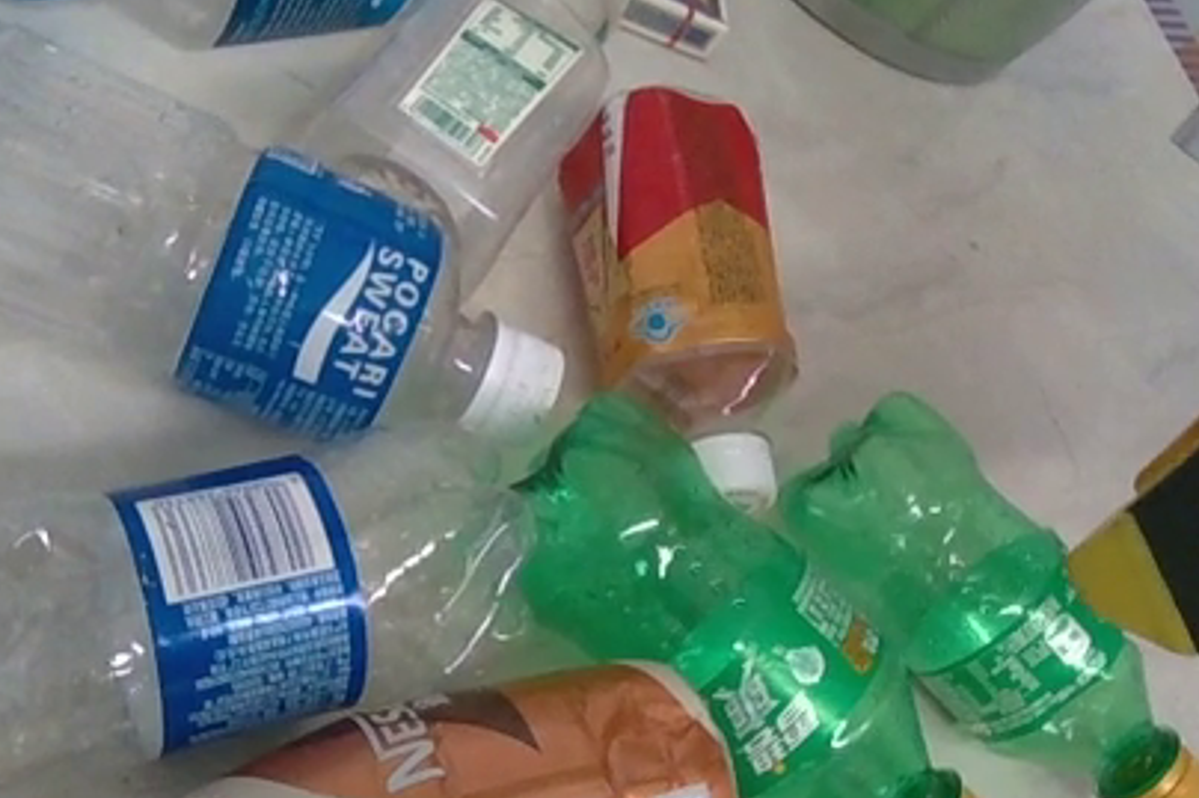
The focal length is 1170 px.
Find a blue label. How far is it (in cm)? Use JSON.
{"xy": [313, 312], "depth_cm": 26.1}
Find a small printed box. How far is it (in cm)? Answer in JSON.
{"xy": [675, 10], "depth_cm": 45.2}
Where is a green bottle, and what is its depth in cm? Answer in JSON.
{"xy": [951, 568], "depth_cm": 34.1}
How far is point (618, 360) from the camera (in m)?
0.34
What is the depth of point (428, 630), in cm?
25.0
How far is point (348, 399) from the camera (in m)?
0.27
